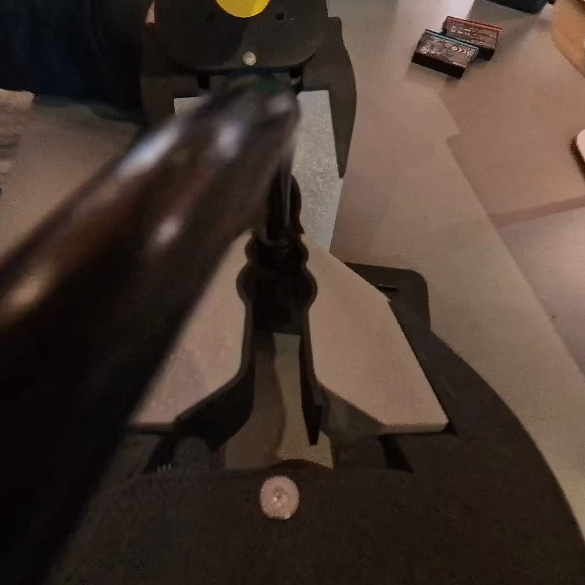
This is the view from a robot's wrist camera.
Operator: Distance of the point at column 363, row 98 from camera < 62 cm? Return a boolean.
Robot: True
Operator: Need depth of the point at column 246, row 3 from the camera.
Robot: 13.3 cm.
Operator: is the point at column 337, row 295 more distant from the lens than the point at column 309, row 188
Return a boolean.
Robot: False
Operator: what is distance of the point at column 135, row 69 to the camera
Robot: 22.5 cm.
